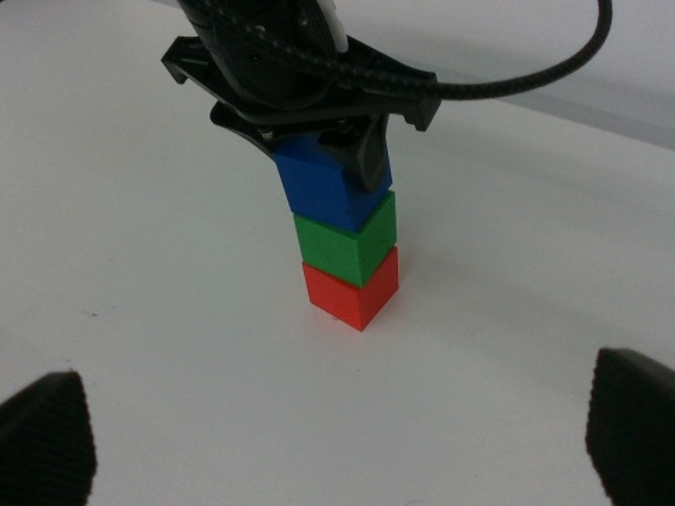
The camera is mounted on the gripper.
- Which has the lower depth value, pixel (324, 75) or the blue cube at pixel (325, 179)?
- pixel (324, 75)
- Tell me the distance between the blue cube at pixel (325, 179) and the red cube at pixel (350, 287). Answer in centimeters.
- approximately 10.0 centimeters
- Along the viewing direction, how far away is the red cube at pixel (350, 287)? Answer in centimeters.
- approximately 44.0 centimeters
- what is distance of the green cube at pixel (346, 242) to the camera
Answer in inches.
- approximately 15.9 inches
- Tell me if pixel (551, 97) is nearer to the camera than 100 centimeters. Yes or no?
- yes
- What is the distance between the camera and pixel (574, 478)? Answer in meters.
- approximately 0.393 meters
